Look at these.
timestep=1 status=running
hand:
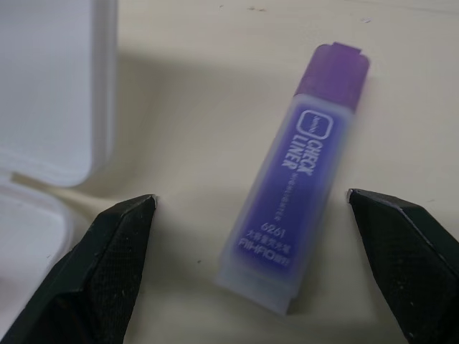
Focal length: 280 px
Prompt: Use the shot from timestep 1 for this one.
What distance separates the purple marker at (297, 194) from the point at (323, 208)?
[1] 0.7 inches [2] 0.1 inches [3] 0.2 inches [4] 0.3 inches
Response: [1]

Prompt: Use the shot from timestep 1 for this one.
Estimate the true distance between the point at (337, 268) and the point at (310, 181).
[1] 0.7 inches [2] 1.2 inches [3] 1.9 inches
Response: [2]

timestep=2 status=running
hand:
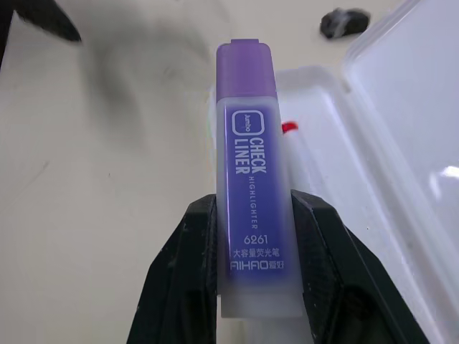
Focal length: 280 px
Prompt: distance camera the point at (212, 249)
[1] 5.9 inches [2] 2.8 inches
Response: [2]

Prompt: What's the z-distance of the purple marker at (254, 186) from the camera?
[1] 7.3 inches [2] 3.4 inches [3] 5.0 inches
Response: [2]

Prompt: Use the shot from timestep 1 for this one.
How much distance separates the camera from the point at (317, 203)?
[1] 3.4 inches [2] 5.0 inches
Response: [1]

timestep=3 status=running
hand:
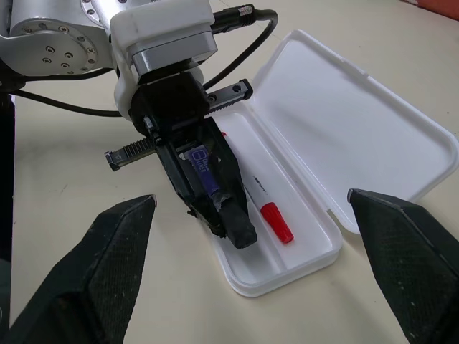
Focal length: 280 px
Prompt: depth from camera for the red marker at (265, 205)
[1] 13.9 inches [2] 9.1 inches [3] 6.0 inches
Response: [2]

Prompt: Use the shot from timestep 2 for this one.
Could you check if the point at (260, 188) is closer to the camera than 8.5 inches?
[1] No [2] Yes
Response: [2]

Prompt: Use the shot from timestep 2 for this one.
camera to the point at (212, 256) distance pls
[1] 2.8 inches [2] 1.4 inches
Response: [1]

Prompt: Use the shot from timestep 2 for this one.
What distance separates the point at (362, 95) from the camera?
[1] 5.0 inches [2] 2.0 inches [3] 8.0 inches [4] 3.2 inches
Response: [3]

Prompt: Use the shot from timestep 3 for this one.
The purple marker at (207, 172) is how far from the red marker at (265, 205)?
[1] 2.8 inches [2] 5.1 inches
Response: [1]

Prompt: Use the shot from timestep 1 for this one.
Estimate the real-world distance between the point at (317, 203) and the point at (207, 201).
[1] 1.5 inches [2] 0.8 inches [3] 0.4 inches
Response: [1]

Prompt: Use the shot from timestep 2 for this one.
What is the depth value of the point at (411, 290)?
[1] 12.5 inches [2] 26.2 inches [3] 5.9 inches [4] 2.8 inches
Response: [3]

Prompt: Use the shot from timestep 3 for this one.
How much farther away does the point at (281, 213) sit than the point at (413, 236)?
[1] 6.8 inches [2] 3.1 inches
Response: [1]

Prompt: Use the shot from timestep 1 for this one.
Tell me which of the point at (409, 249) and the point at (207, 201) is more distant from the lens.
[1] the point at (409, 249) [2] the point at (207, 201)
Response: [2]

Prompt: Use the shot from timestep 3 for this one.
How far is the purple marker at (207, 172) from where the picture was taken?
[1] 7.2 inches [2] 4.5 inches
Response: [1]

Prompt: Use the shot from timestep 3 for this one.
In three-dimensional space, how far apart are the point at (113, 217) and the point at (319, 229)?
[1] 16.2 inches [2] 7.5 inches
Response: [2]

